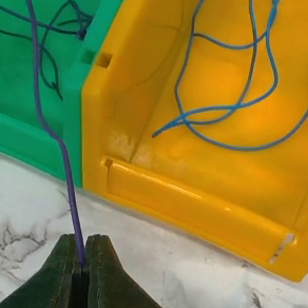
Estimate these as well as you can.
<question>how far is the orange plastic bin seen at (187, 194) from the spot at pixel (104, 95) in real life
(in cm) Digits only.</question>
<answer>6.1</answer>
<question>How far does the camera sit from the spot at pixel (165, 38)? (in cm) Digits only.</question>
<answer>23.3</answer>
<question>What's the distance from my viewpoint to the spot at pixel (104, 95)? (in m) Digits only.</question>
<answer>0.187</answer>
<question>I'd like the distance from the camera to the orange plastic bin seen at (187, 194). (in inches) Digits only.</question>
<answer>7.9</answer>
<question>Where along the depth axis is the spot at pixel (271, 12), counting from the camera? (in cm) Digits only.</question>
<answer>24.3</answer>
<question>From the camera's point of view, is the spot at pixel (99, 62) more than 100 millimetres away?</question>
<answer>Yes.</answer>
